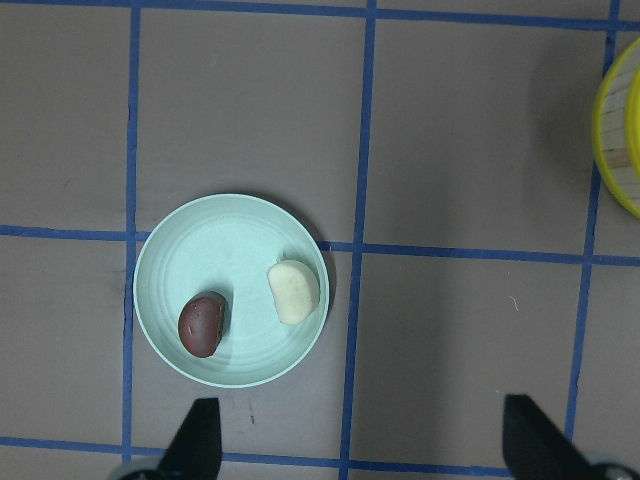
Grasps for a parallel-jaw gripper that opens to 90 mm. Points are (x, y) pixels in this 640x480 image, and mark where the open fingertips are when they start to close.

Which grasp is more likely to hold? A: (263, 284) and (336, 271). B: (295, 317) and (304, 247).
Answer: A

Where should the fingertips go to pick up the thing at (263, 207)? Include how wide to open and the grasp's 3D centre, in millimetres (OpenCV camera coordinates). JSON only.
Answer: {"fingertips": [[262, 285], [337, 283]], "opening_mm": 78, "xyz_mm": [-26, 47, 480]}

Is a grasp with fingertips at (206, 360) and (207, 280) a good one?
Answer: Yes

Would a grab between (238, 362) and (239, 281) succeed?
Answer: No

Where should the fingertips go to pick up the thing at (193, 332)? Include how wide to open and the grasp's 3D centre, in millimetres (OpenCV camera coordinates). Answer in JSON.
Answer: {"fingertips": [[175, 316], [234, 324]], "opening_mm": 62, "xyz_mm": [-126, 85, 486]}

